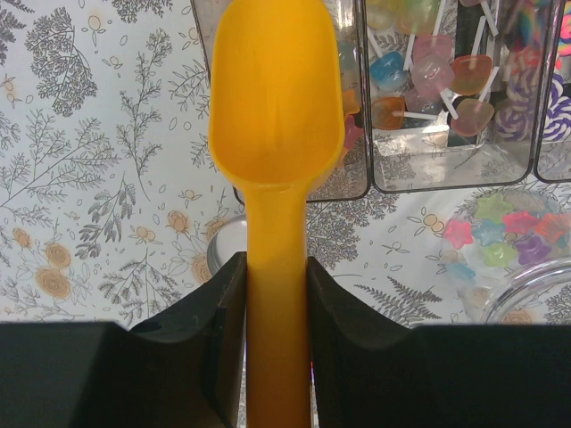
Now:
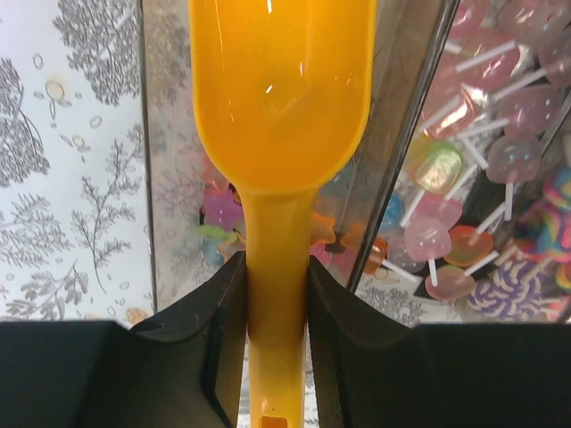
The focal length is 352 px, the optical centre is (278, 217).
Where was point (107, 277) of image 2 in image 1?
[148, 184]
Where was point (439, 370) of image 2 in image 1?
on the gripper
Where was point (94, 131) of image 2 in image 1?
[123, 48]
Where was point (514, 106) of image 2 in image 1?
out of view
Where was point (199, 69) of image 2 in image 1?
out of view
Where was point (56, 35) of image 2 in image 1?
out of view
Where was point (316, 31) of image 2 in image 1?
out of view
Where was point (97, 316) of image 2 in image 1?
[146, 227]
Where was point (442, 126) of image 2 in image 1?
out of view
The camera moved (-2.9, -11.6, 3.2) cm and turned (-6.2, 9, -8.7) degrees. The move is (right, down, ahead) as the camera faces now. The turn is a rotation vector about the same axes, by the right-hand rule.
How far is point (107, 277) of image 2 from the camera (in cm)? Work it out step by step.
In image 1: (148, 184)
Lens distortion: small
Without the rotation = (148, 184) rotated by (6.2, -9, 8.7) degrees = (88, 115)
Shift in y = 115 − 277 = -162 px
Pixels from centre = 115 − 217 = -102 px
Depth = (focal length × move down − pixels from centre × move ahead) ÷ shift = (352 × (-11.6) − (-102) × 3.2) ÷ (-162) = (-4083.2 − (-326.4)) ÷ (-162) = -3756.8 ÷ (-162) = 23.2 cm
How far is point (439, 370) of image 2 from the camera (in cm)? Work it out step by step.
In image 1: it moves with the camera, so can't triangulate
Depth ≈ 3.1 cm
